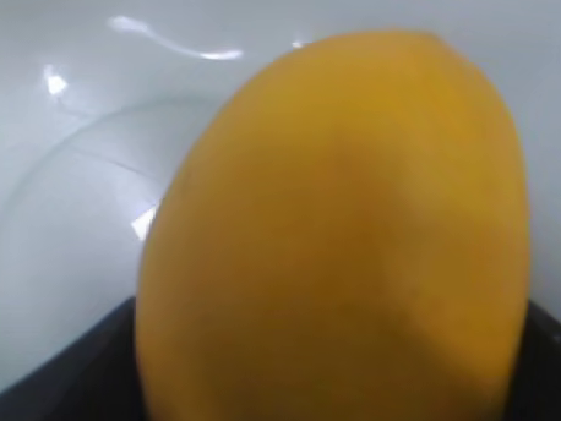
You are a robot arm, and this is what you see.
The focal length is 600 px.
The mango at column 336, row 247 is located 4.2 cm from the end effector's fingertips.
